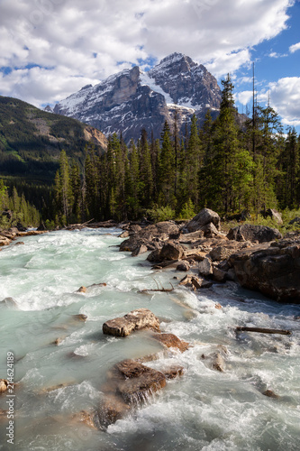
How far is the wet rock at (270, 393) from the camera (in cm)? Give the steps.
Opposite edges: (263, 391), (279, 397)
Physical size ≈ 28.9 cm
Size in pixels = √((279 - 263)² + (397 - 391)²) = 17 px
Focal length ≈ 260 px
Depth = focal length · physical size / size in pixels = 260 · 28.9 / 17 = 442.0 cm
